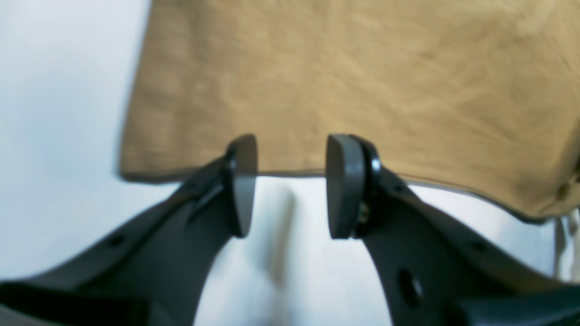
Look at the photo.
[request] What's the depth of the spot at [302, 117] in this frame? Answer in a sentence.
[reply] The camera is separated from the spot at [302, 117] by 15.4 centimeters.
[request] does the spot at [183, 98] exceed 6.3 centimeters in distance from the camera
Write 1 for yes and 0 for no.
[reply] 1
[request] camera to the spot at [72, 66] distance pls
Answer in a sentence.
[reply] The estimated depth of the spot at [72, 66] from the camera is 11.6 centimeters.
